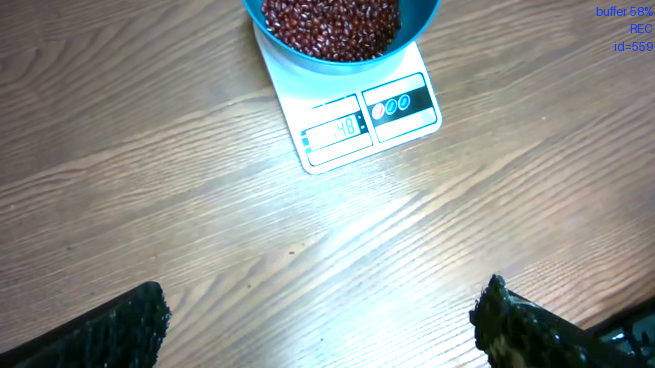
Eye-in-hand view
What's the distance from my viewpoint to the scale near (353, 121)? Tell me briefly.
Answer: 0.335 m, roughly.
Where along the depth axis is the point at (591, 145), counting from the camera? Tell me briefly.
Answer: 0.372 m, roughly.
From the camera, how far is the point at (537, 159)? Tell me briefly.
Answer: About 0.365 m from the camera.
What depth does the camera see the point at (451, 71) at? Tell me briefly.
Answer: Its depth is about 0.366 m.
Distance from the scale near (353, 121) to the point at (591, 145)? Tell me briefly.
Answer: Close to 0.275 m.
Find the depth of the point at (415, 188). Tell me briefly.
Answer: The depth is 0.352 m.
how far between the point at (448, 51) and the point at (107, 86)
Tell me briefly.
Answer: Straight line: 0.364 m.
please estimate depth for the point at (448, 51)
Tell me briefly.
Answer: That's 0.368 m.
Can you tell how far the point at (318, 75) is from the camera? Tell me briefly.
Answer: About 0.330 m from the camera.
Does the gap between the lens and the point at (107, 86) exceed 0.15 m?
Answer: Yes
